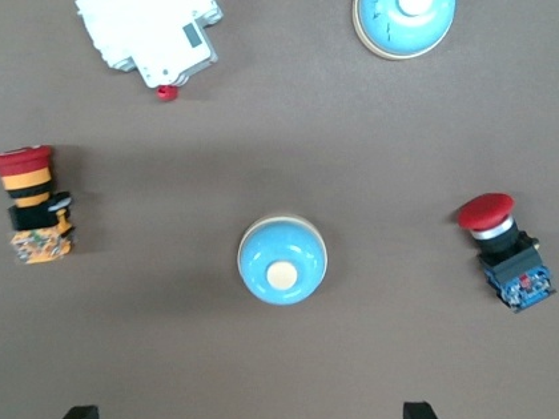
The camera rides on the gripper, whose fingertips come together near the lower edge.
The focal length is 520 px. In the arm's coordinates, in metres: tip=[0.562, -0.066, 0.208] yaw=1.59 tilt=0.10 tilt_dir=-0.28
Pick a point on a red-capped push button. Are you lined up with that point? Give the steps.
Red-capped push button: pixel (487, 210)
Spot straight below the gripper: (273, 257)
Gap right in the picture ≈ 0.143 m
Gap up in the picture ≈ 0.028 m
Picture right, in the arm's axes = (cos(yaw), sin(yaw)) = (cos(1.59), sin(1.59)) = (-0.019, 1.000)
Picture up, in the arm's axes = (-sin(yaw), cos(yaw)) = (-1.000, -0.019)
Move = gap right × picture right + gap up × picture up = 0.143 × (-0.019, 1.000) + 0.028 × (-1.000, -0.019) = (-0.031, 0.142) m
Target = tip + move = (0.562, -0.066) + (-0.031, 0.142) = (0.531, 0.076) m
Distance to move = √((-0.031)² + 0.142²) = 0.145 m
Lined up (within 0.02 m)? 0.145 ≥ 0.02, so no
